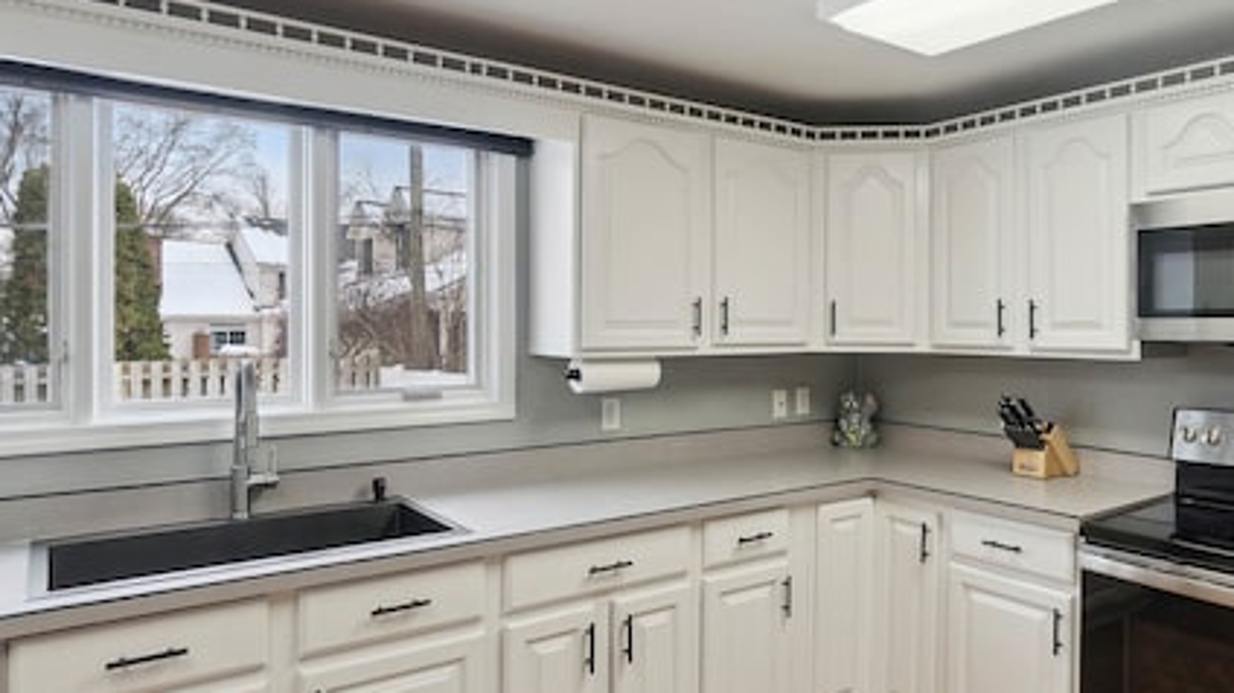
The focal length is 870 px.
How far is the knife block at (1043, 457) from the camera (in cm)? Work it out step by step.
Opposite edges: (1010, 460), (1078, 460)
True size ≈ 22.6 cm
Size in pixels = 1078 − 1010 = 68 px
Distance = focal length × true size / size in pixels = 870 × 22.6 / 68 = 289.1 cm
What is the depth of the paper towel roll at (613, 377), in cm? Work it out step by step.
Opposite edges: (564, 377), (662, 375)
True size ≈ 30.4 cm
Size in pixels = √((662 − 564)² + (377 − 375)²) = 98 px
Distance = focal length × true size / size in pixels = 870 × 30.4 / 98 = 269.9 cm
